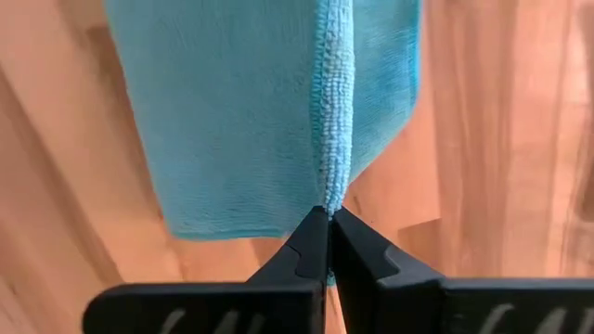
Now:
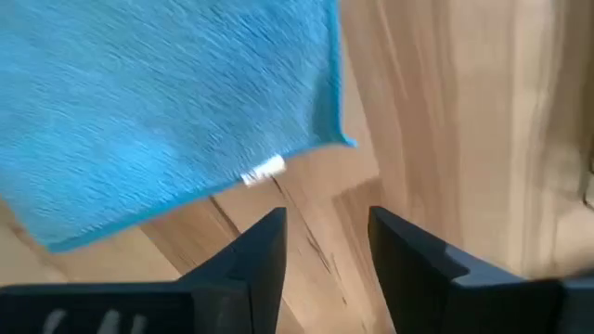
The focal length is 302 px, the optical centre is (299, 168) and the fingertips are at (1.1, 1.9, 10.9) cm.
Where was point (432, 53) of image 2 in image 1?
[494, 126]
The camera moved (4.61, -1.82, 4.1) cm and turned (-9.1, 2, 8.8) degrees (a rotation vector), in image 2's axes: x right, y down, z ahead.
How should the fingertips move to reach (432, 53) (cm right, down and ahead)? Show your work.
In image 1: (494, 126)
Lens distortion: small
Corrected for the turn = (494, 126) rotated by (9.1, -2, -8.8) degrees = (475, 47)
Parallax in x = 475 - 432 = 43 px
Pixels from centre = 475 - 299 = 176 px
Depth = (focal length * move right - pixels from centre * move ahead) / parallax = (302 * 4.61 - 176 * 4.1) / 43 = (1392.22 - 721.6) / 43 = 670.62 / 43 = 15.6 cm
Right of the camera = (x - centre x) * depth / focal length = (432 - 299) * 15.6 / 302 = 6.9 cm
Down from the camera = (y - centre y) * depth / focal length = (53 - 168) * 15.6 / 302 = -5.9 cm
From the fingertips = (right, down, depth) - fingertips = (6.9, -5.9, 15.6) - (1.1, 1.9, 10.9) = (5.8, -7.8, 4.7) cm
Between the fingers? no
